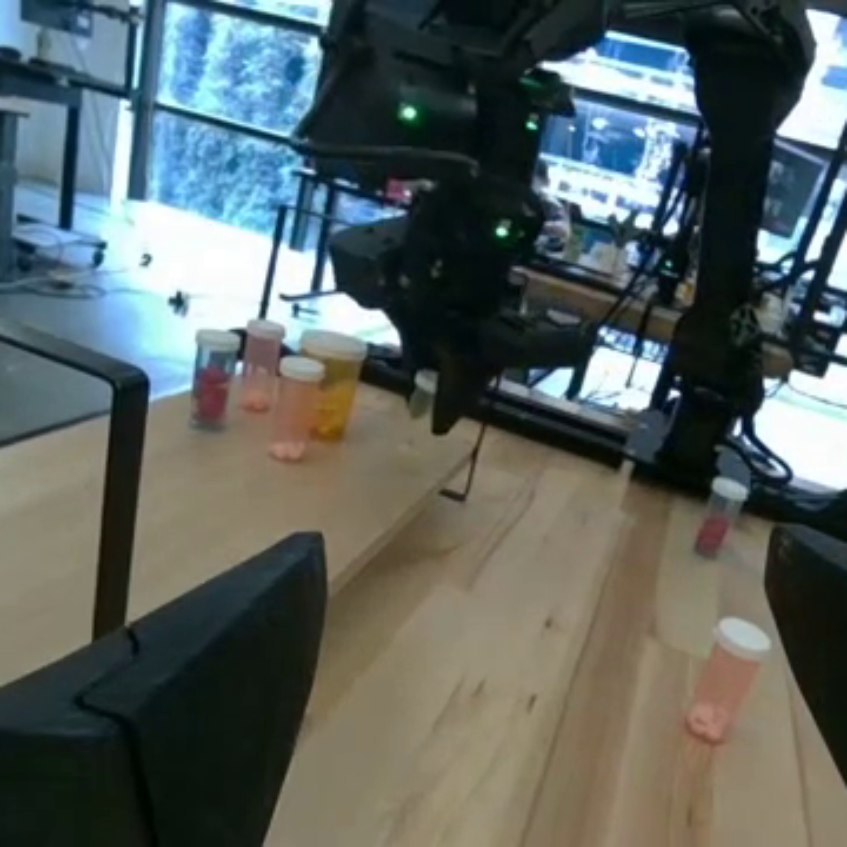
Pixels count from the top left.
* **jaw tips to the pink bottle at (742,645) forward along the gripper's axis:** 226 mm
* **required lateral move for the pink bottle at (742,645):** right
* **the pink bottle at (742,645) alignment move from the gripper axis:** 123 mm right, 176 mm down
